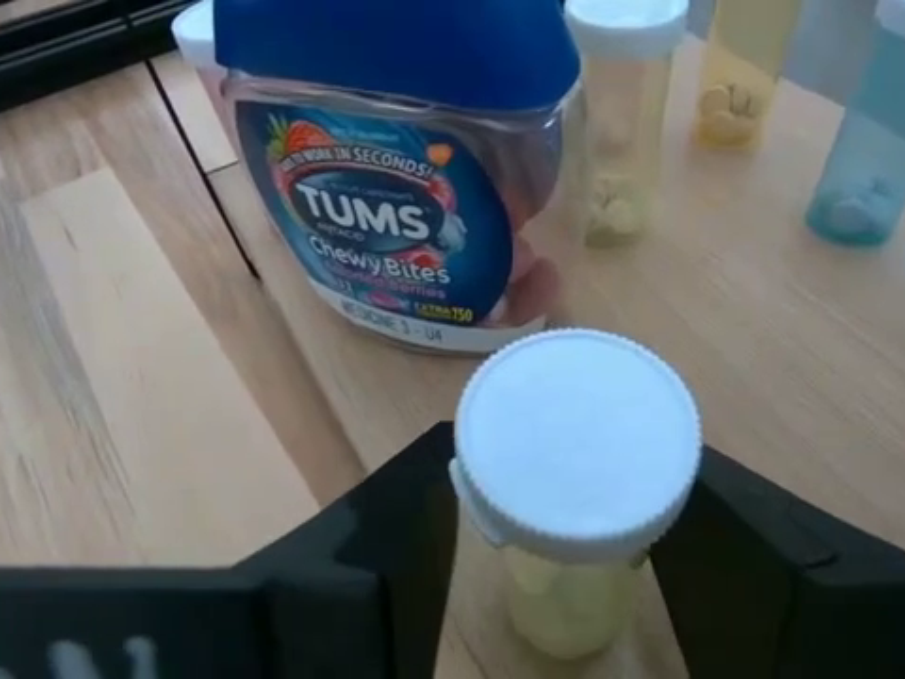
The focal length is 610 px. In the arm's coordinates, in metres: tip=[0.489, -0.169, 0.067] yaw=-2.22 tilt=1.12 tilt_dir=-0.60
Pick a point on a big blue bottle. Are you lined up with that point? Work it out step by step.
Big blue bottle: pixel (400, 170)
Going straight down, the gripper lands at: (565, 597)
Offset right in the image ≈ -0.023 m
Offset up in the image ≈ 0.035 m
Image right, in the arm's axes = (cos(yaw), sin(yaw)) = (cos(-2.22), sin(-2.22)) = (-0.605, -0.797)
Image up, in the arm's axes = (-sin(yaw), cos(yaw)) = (0.797, -0.605)
Move = offset right · image right + offset up · image up = -0.023 · (-0.605, -0.797) + 0.035 · (0.797, -0.605) = (0.042, -0.003) m
New position = tip + move = (0.489, -0.169) + (0.042, -0.003) = (0.531, -0.172) m
Length of the move = √(0.042² + (-0.003)²) = 0.042 m
Lined up (within 0.02 m)? 0.042 ≥ 0.02, so no
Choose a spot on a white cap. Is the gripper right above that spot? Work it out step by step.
White cap: pixel (575, 444)
Going straight down, the gripper lands at: (565, 597)
Offset right in the image ≈ 0.002 m
Offset up in the image ≈ -0.021 m (measured in the arm's xy plane; from this camera angle, the point appears above the landing spot)
Image right, in the arm's axes = (cos(yaw), sin(yaw)) = (cos(-2.22), sin(-2.22)) = (-0.605, -0.797)
Image up, in the arm's axes = (-sin(yaw), cos(yaw)) = (0.797, -0.605)
Move = offset right · image right + offset up · image up = 0.002 · (-0.605, -0.797) + (-0.021) · (0.797, -0.605) = (-0.018, 0.011) m
New position = tip + move = (0.489, -0.169) + (-0.018, 0.011) = (0.471, -0.158) m
Length of the move = √((-0.018)² + 0.011²) = 0.021 m
Lined up (within 0.02 m)? 0.021 ≥ 0.02, so no
